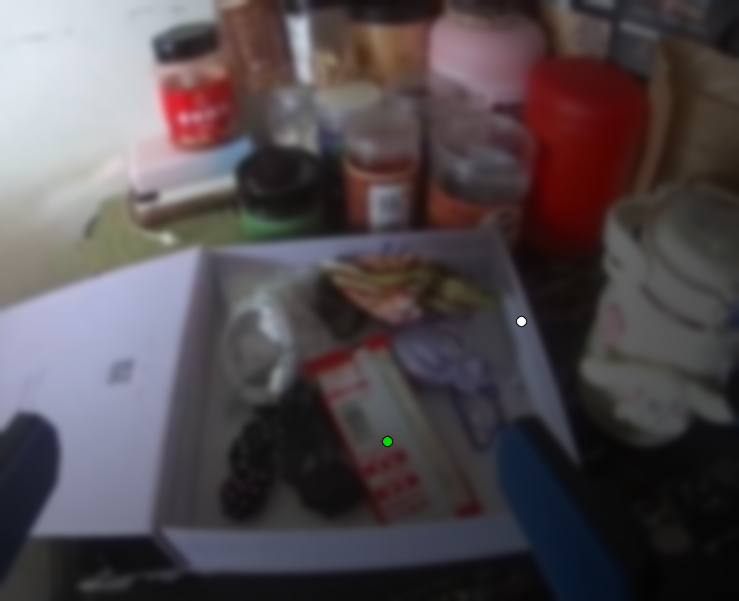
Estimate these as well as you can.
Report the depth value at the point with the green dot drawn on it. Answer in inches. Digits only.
13.8
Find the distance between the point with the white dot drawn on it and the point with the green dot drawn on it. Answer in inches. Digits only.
4.8
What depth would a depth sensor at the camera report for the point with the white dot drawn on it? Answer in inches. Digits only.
15.1
